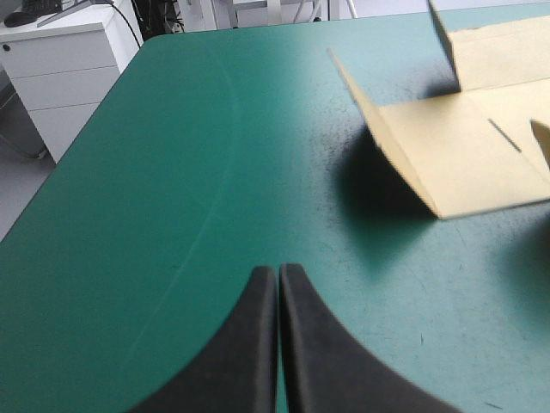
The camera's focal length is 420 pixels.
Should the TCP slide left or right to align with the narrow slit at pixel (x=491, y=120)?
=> Right
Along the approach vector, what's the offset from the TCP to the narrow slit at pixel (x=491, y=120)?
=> Around 13.7 inches
